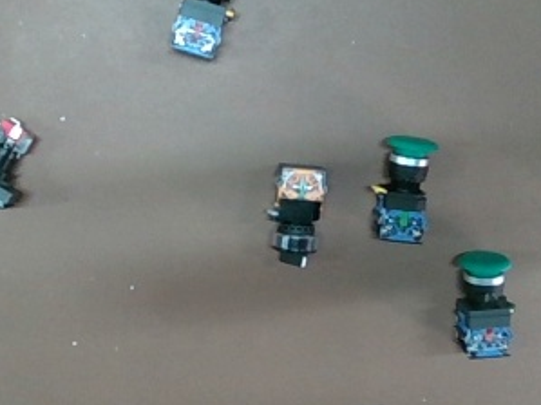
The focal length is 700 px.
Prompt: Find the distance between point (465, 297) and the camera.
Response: 0.576 metres

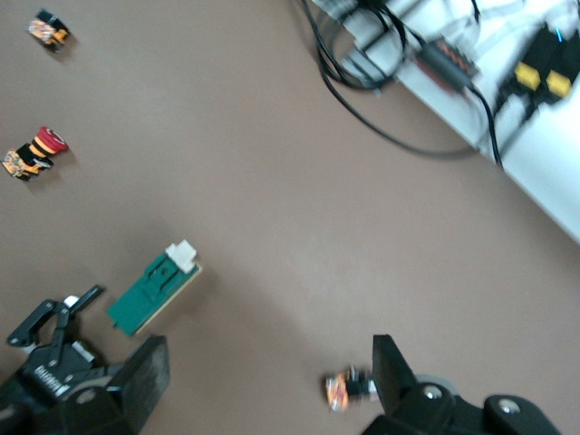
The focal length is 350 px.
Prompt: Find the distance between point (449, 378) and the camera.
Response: 0.457 metres

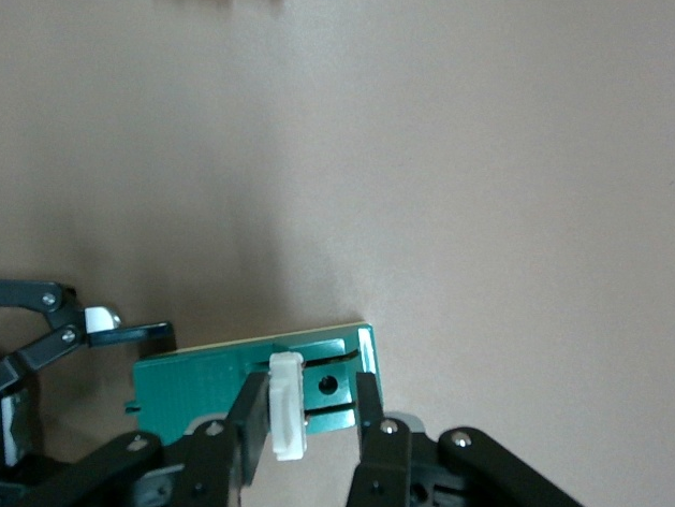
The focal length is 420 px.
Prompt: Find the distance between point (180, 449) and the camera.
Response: 0.120 metres

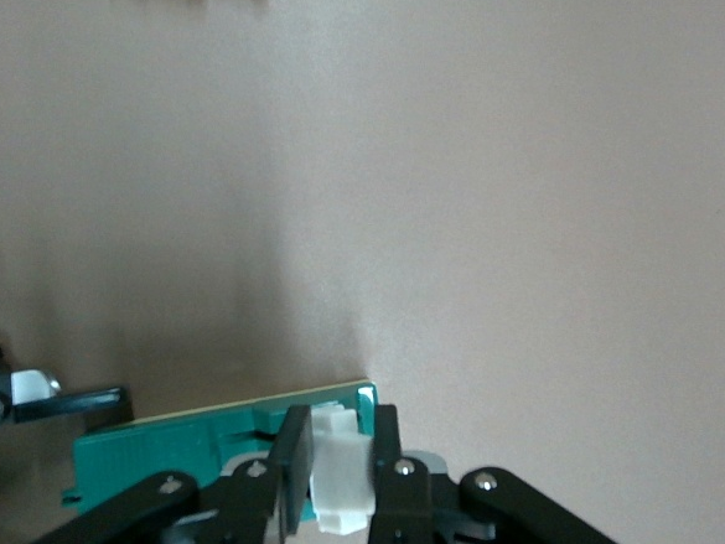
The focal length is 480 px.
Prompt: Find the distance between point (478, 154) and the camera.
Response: 0.253 metres

